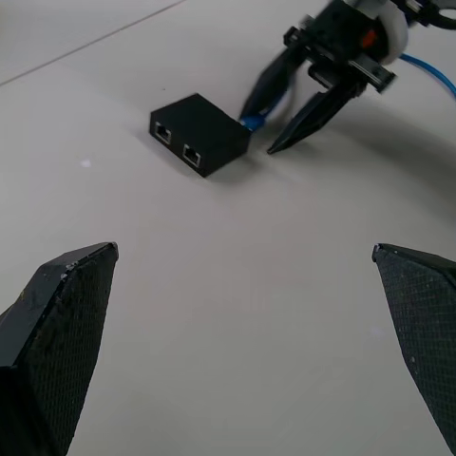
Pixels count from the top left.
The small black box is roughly 5.6 cm across.
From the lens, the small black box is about 23.9 cm away.
